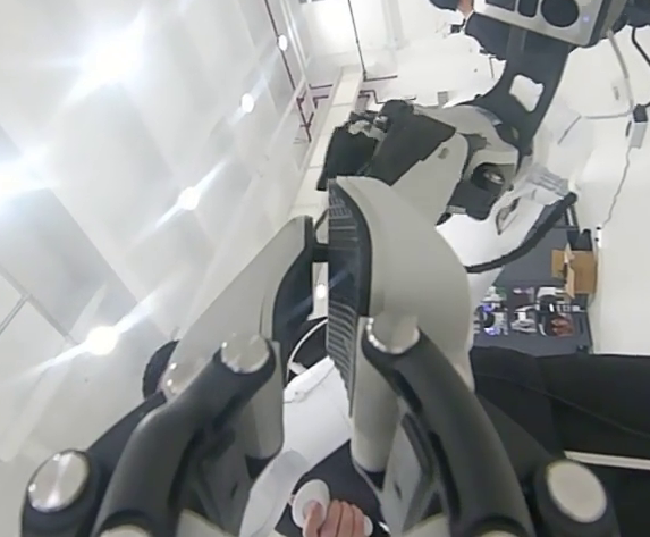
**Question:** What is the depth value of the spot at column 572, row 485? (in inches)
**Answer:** 2.9

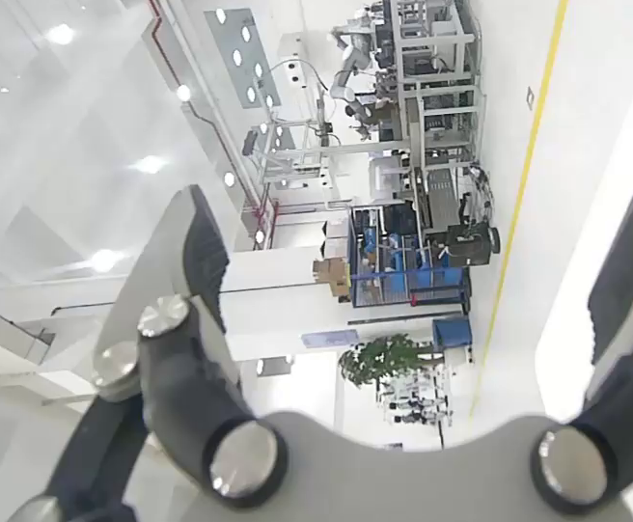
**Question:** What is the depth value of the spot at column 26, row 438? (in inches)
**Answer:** 255.6

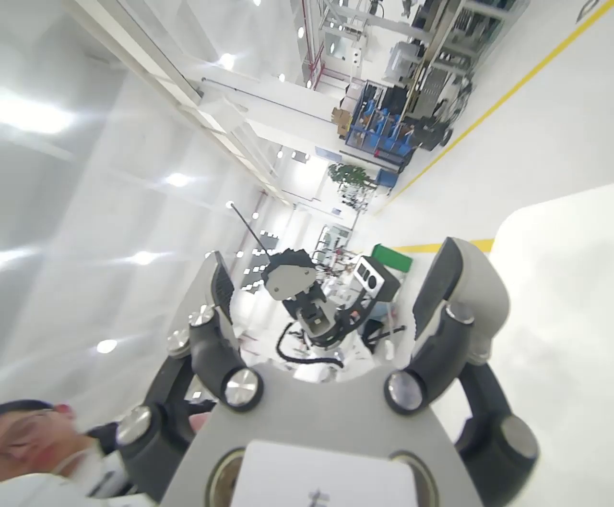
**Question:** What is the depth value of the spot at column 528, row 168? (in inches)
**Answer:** 55.5

